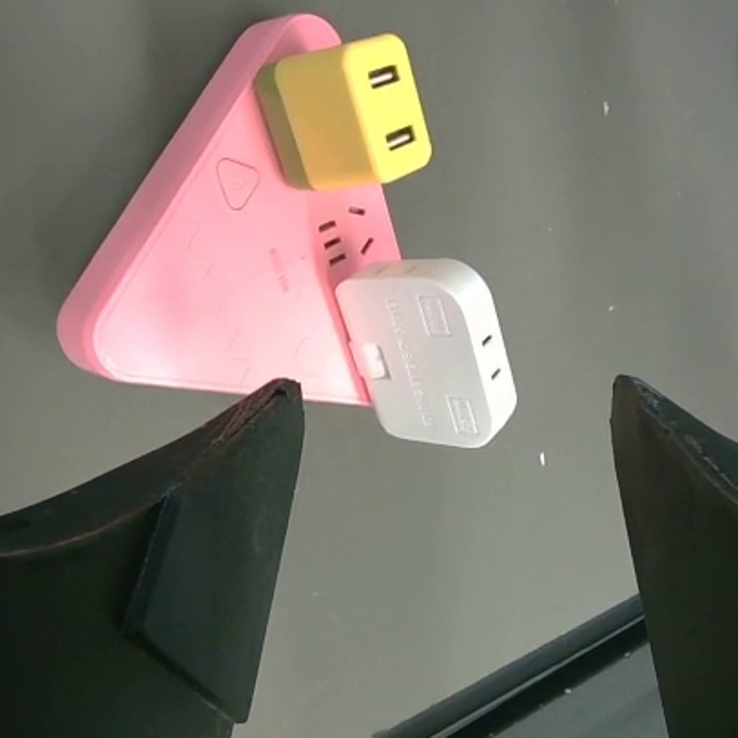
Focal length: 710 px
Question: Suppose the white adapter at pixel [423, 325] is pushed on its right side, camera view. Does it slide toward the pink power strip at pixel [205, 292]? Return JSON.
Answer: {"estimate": "yes"}

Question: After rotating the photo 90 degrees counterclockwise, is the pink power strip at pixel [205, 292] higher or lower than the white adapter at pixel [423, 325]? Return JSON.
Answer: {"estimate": "lower"}

